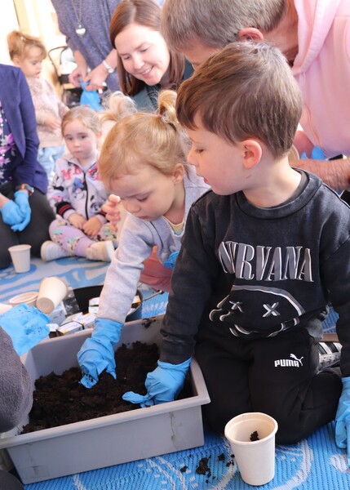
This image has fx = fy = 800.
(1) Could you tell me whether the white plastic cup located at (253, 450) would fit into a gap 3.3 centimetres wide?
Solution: no
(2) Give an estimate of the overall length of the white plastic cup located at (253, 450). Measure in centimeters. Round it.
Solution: That's around 11 centimetres.
